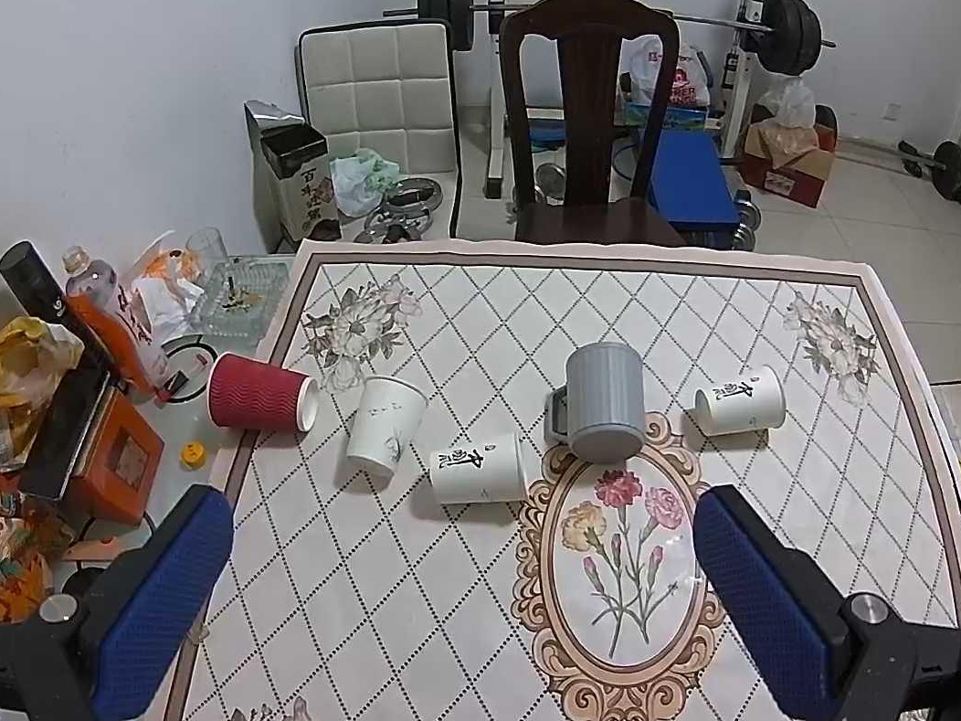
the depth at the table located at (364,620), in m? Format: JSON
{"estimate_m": 0.475}
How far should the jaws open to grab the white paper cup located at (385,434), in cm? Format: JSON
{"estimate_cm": 6.4}
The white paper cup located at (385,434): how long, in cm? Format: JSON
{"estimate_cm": 9.9}
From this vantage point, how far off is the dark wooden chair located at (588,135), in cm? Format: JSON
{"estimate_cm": 128.3}
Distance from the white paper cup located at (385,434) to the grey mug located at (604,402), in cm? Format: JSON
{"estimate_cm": 21.9}
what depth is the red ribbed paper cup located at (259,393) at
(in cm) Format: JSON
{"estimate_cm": 57.8}
